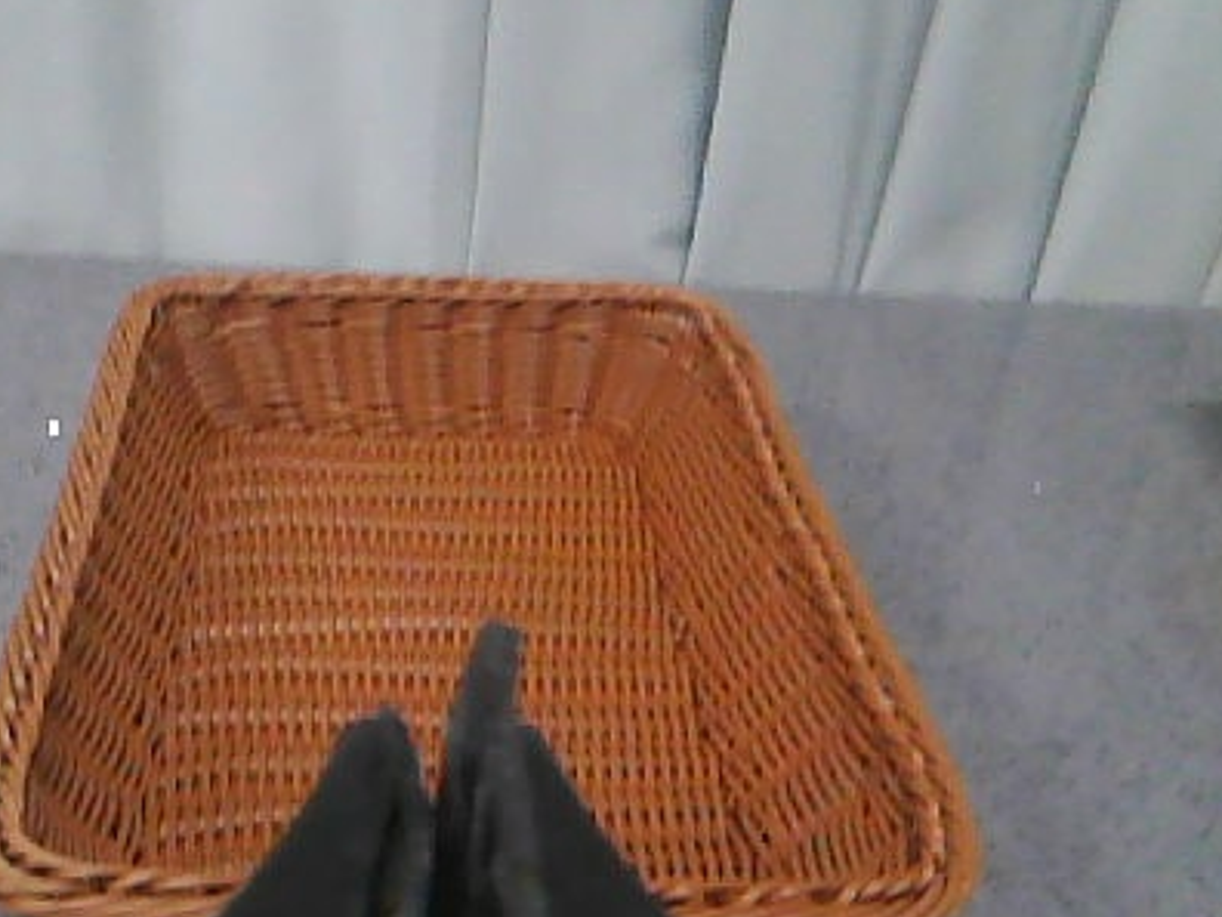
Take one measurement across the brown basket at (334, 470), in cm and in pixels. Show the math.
Actual size ≈ 24.4 cm
Edges: (14, 629), (869, 607)
Size in pixels = √((869 − 14)² + (629 − 607)²) = 855 px
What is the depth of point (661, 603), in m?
0.535
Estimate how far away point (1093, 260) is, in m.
0.813
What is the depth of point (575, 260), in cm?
79.7
